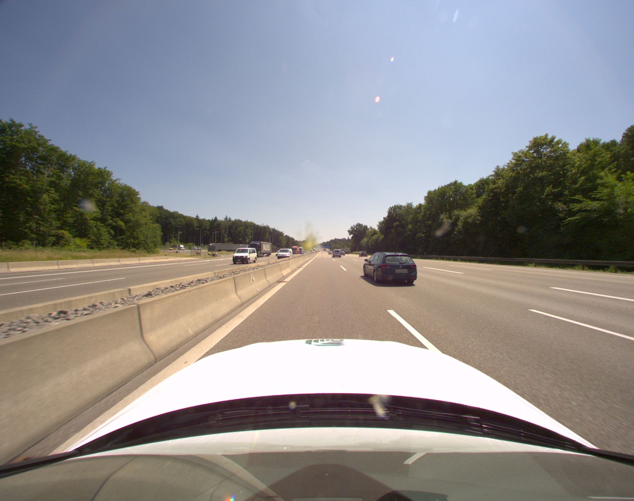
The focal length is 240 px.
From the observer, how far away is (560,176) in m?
26.3

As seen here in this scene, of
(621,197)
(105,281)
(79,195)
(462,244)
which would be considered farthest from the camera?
(79,195)

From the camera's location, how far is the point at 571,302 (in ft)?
22.0

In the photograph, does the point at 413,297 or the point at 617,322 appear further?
the point at 413,297

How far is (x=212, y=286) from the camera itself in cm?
542

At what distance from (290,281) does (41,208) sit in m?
64.2

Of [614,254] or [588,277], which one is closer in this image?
[588,277]

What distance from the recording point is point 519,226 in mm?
30073

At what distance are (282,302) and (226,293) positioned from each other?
5.37ft

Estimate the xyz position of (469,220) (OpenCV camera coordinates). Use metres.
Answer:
(22.80, -4.36, 36.45)

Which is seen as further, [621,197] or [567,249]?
[567,249]

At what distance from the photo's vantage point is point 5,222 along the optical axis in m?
45.6

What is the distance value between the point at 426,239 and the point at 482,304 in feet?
184

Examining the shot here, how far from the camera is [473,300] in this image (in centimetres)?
717

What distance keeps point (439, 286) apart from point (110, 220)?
9165cm

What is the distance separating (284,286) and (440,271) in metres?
12.2

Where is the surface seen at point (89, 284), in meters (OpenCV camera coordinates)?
(-11.44, 1.72, 11.68)

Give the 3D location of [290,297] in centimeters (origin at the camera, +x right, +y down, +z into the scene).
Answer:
(-101, 158, 783)

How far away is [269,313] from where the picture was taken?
19.6 feet

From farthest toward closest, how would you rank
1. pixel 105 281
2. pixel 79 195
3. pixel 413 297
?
pixel 79 195 → pixel 105 281 → pixel 413 297

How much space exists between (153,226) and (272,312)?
7737 centimetres

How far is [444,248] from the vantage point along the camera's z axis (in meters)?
47.5

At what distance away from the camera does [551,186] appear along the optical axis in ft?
80.2
